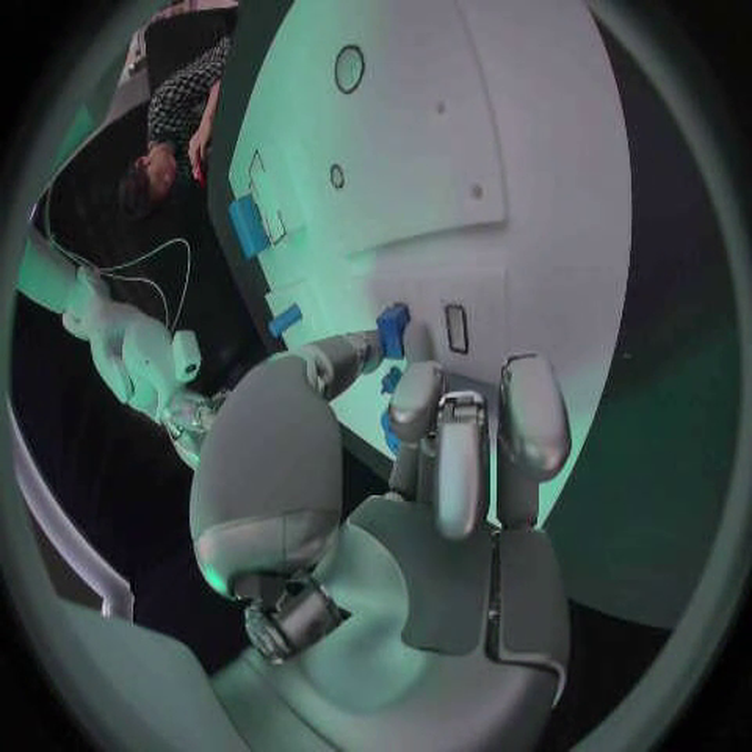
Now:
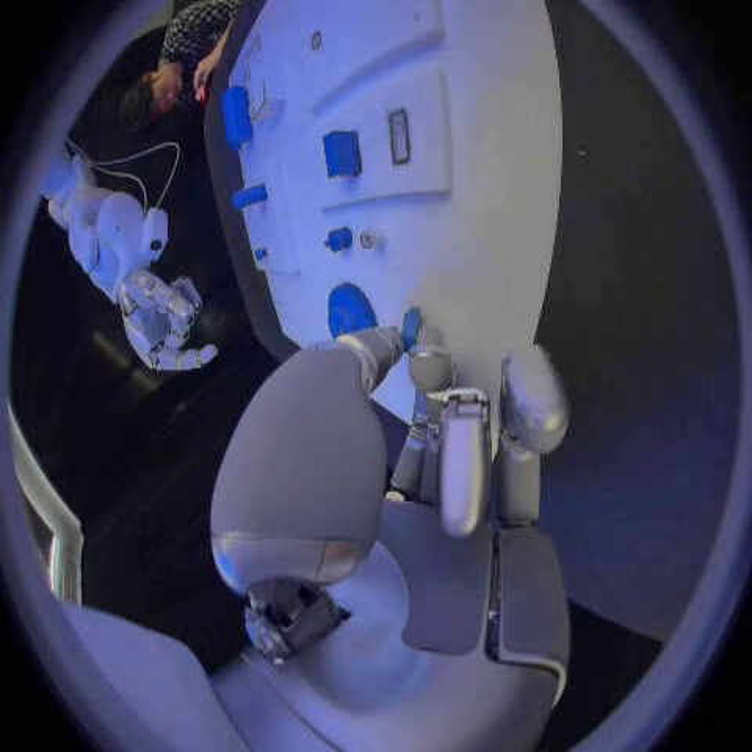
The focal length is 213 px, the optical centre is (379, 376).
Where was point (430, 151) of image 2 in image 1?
[488, 350]
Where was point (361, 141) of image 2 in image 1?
[412, 315]
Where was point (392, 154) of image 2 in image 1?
[448, 340]
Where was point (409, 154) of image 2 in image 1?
[467, 347]
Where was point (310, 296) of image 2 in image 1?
[358, 400]
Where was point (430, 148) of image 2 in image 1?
[488, 347]
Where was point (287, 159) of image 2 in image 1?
[321, 290]
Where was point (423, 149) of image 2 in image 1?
[482, 347]
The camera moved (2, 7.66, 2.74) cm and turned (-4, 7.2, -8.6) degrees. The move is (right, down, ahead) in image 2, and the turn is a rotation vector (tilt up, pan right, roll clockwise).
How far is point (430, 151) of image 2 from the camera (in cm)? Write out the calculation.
Same point in image 1: (488, 350)
Lens distortion: too large to triangulate
Depth ≈ 7.9 cm
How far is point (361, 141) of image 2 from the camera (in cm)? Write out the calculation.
Same point in image 1: (412, 315)
Lens distortion: too large to triangulate
Depth ≈ 9.8 cm
